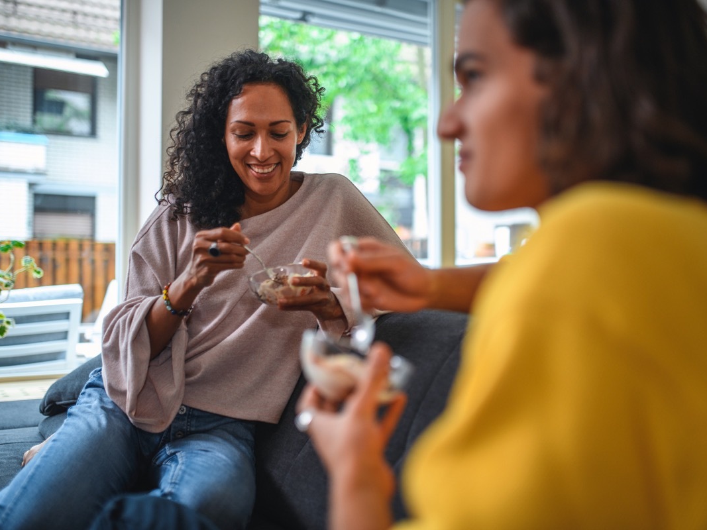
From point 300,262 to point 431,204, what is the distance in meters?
2.61

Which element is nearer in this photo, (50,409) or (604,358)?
(604,358)

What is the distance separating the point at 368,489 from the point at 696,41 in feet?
2.00

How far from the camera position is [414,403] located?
4.65 feet

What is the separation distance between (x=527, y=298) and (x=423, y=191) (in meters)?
4.47

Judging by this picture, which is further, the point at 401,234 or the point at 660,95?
the point at 401,234

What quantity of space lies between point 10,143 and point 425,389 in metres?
2.71

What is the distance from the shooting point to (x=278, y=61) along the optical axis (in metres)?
2.06

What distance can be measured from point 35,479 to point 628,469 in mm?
1359

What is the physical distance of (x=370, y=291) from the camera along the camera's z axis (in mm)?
1090

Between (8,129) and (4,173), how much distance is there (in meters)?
0.22

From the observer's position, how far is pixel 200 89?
2.08m

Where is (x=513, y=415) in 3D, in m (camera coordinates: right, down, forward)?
(0.12, 0.12, 0.50)

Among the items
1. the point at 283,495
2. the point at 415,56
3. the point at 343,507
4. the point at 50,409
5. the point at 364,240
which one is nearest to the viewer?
the point at 343,507

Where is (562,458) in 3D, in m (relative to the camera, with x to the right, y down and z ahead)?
(0.15, 0.14, 0.47)

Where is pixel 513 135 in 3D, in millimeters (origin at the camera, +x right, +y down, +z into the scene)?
(177, -143, 707)

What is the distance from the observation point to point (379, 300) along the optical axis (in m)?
1.09

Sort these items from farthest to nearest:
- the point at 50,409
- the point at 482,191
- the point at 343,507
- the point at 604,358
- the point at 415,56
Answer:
the point at 415,56 → the point at 50,409 → the point at 482,191 → the point at 343,507 → the point at 604,358

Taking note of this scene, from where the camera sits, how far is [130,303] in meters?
1.75

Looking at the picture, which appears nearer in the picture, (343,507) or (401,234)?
(343,507)

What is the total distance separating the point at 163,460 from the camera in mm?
1630

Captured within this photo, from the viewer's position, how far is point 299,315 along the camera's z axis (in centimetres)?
181

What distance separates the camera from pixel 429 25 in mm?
4297
